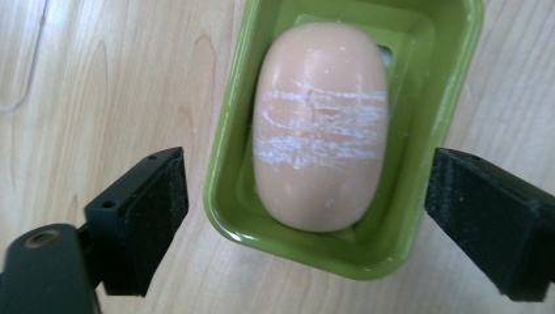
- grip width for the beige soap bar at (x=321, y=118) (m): 0.05
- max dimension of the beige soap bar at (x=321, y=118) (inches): 3
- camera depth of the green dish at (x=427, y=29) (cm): 12
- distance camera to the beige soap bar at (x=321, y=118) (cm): 11
